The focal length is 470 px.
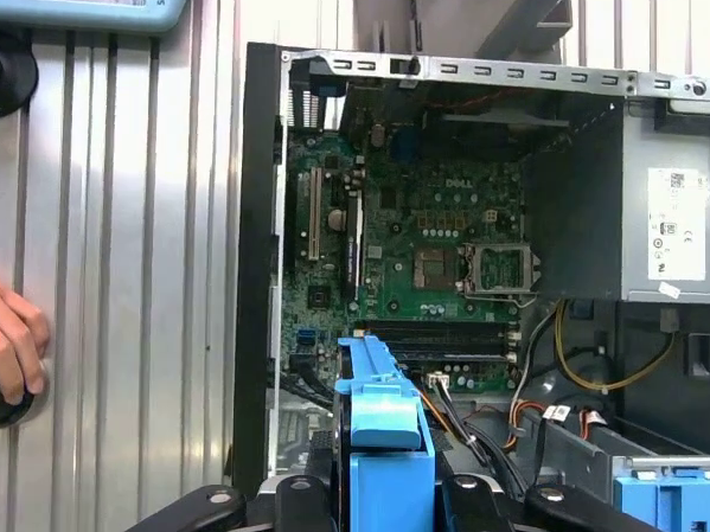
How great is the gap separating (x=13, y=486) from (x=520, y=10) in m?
0.621

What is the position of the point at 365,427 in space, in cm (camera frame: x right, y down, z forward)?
(0.3, 4.1, 12.0)

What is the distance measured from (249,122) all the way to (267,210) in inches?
2.16

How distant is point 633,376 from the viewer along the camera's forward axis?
1.346 ft

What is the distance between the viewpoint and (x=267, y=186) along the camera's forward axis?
0.944 feet

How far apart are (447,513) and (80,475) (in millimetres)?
458

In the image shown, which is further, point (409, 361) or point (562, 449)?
point (409, 361)

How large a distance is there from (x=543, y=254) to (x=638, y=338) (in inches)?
4.88

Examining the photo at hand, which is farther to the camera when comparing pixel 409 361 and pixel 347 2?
pixel 347 2

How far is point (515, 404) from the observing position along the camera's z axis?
0.446 m

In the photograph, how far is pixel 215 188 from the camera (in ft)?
1.500

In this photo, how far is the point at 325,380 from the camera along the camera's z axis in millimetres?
439

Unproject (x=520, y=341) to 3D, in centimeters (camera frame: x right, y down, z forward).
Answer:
(16.3, 7.5, 46.5)

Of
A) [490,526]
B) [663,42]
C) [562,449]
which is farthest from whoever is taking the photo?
[663,42]

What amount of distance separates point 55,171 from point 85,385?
208mm

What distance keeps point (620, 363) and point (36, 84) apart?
0.634 m

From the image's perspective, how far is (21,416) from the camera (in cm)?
41.1

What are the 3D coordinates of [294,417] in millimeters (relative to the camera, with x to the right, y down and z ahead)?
(-52, 131, 405)

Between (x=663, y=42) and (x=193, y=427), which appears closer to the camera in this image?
(x=193, y=427)

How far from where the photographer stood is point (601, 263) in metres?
0.348

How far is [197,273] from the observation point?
0.452 m

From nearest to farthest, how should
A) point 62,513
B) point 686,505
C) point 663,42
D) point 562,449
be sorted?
point 686,505
point 562,449
point 62,513
point 663,42

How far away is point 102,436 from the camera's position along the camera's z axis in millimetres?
438
